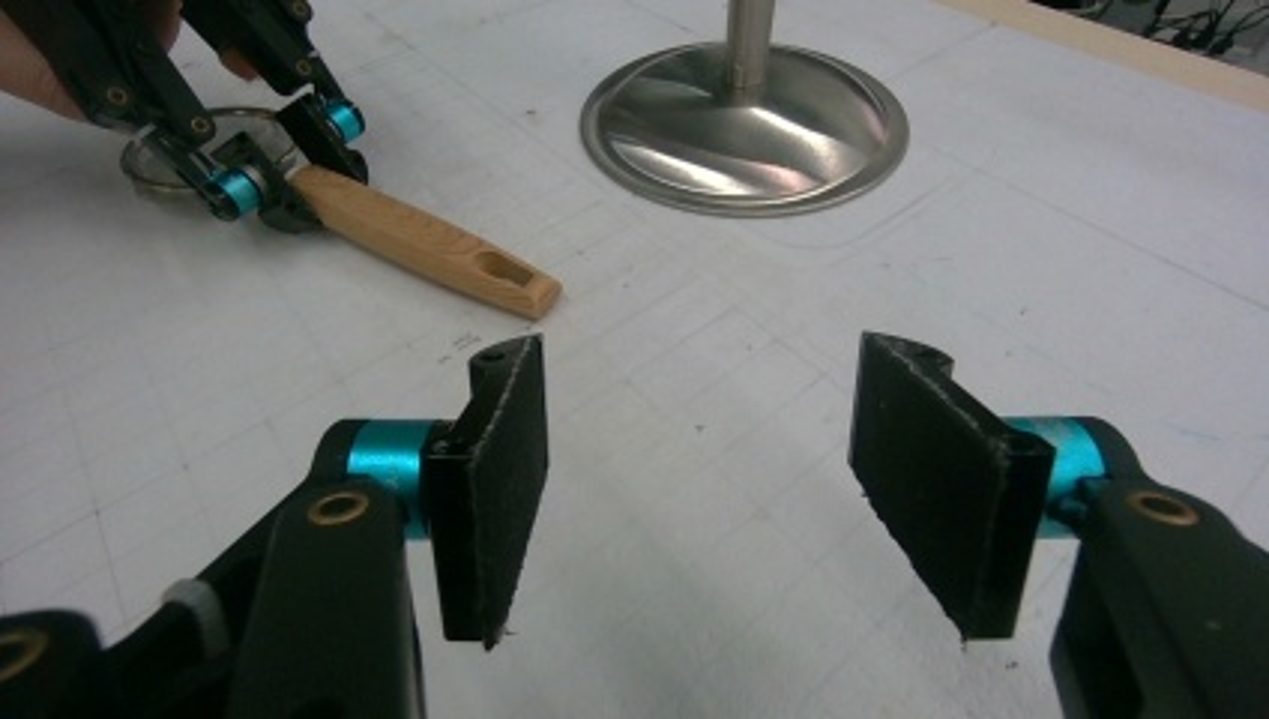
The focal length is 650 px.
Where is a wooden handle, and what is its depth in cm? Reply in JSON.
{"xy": [408, 235], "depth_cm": 23.2}
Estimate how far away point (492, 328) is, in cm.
22.3
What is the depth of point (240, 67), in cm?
25.7
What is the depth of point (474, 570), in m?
0.07
